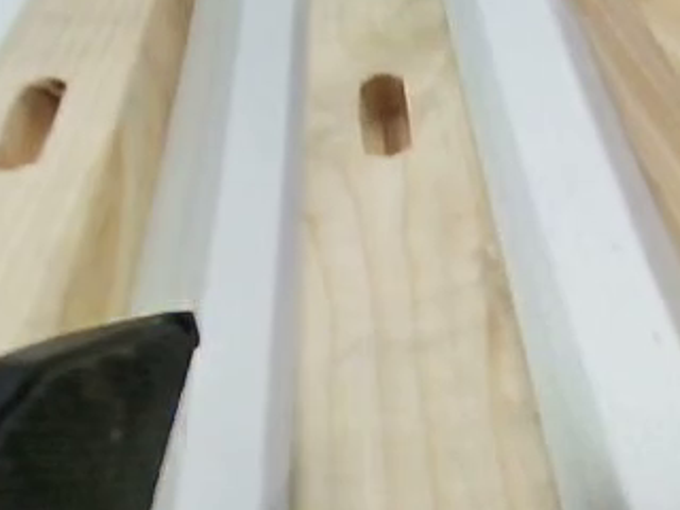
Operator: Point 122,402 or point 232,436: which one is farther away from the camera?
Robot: point 232,436
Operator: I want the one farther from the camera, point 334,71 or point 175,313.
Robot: point 334,71
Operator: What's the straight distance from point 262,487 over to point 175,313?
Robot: 1.6 inches
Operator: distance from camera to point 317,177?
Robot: 5.6 inches
